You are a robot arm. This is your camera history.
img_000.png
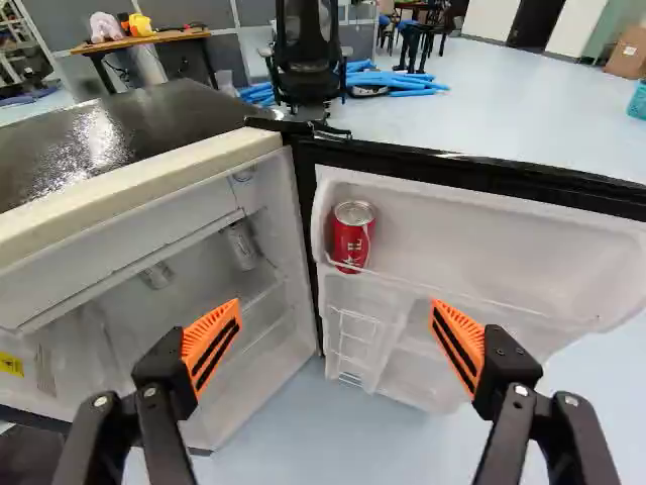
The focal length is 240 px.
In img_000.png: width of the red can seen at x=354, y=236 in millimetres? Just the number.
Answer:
50
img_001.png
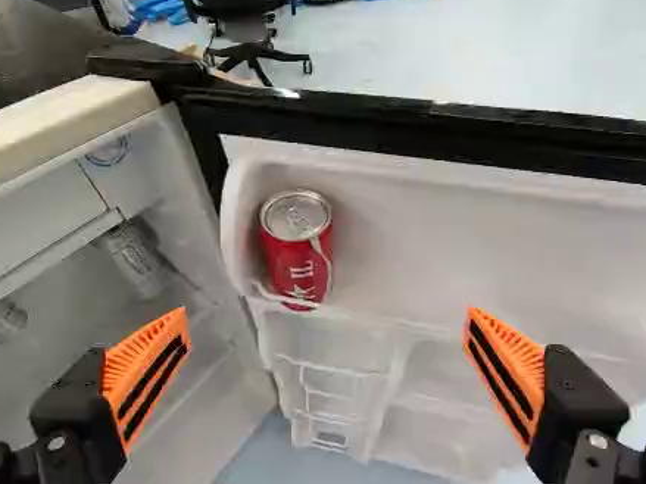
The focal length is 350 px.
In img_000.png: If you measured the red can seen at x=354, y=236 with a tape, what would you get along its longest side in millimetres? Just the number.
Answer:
106
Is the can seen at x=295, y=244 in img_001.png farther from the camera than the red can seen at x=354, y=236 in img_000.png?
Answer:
Nope.
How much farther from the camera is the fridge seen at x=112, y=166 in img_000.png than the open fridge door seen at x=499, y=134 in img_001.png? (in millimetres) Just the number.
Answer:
36
